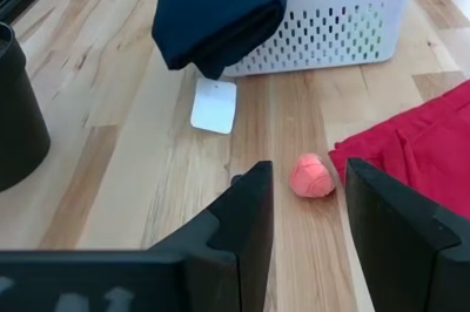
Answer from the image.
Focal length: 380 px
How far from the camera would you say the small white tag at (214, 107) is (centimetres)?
Close to 32.5 cm.

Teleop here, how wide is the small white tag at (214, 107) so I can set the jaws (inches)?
1.4 in

